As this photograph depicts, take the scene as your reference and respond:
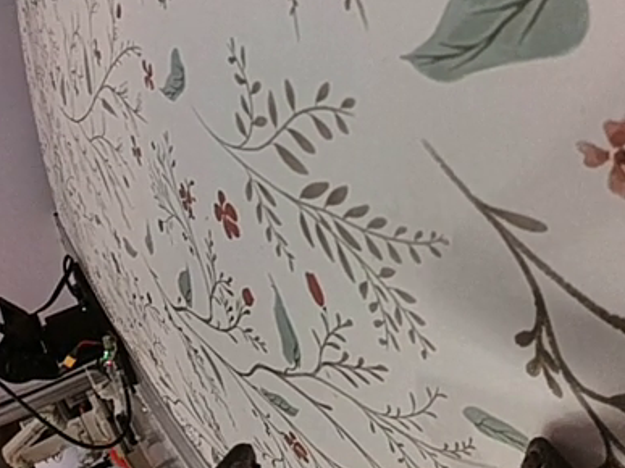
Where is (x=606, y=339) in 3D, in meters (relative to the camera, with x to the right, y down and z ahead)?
(0.043, 0.017, 0.073)

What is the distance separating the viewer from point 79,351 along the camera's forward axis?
0.587 meters

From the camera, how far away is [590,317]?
0.074 metres

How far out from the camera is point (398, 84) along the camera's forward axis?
9.1cm

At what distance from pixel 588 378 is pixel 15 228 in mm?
807

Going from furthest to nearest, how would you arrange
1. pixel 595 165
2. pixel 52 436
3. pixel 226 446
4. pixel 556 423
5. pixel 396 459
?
pixel 52 436 → pixel 226 446 → pixel 396 459 → pixel 556 423 → pixel 595 165

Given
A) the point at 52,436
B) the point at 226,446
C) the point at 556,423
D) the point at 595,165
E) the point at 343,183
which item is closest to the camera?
the point at 595,165

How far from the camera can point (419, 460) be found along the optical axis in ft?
0.434

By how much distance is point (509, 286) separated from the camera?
0.086m

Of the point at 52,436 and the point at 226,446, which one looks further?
the point at 52,436

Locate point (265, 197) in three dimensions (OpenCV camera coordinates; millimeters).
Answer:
(-13, -10, 148)

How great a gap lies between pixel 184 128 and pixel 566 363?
0.471 ft

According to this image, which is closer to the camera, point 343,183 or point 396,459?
point 343,183

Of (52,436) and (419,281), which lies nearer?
(419,281)

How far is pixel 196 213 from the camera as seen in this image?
201mm

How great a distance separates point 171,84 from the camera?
0.180m

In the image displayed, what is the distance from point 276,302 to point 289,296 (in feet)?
0.036

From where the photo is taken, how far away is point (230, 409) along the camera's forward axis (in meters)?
0.267

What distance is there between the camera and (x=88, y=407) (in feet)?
4.738

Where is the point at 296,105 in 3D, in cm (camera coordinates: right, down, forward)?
(-0.4, -2.8, 12.0)

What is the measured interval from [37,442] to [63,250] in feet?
2.734

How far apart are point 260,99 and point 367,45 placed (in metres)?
0.045
